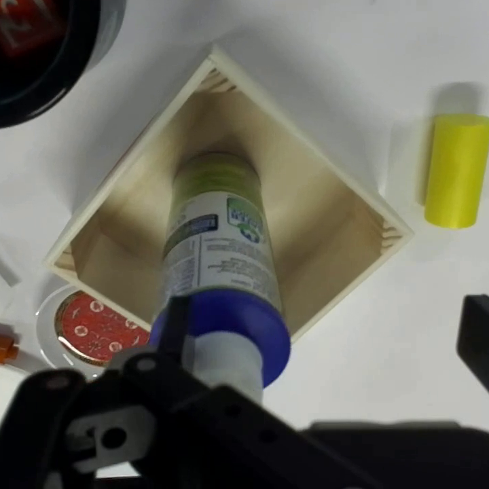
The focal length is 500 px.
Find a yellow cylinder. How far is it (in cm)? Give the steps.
Pixel: (462, 130)
Edge pixels: (452, 228), (464, 113)
Span in pixels = √((464 − 452)² + (228 − 113)²) = 116 px
Actual span ≈ 6.5 cm
Depth = focal length × actual span / span in pixels = 500 × 6.5 / 116 = 28.0 cm
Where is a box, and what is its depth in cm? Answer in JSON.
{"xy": [338, 231], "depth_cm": 30.1}
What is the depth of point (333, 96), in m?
0.28
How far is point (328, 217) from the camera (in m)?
0.31
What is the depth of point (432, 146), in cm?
29.5
